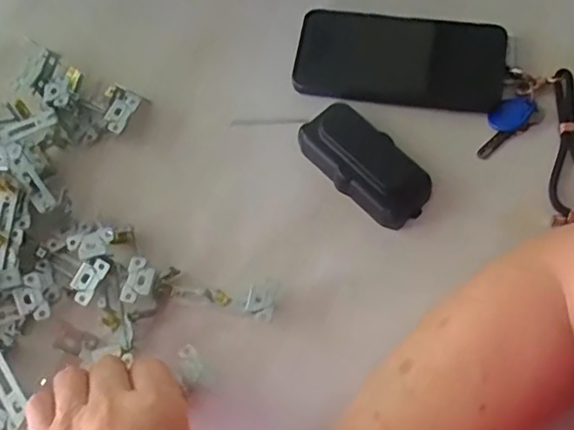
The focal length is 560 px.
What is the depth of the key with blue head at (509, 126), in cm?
43.8
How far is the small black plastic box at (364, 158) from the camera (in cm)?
42.5
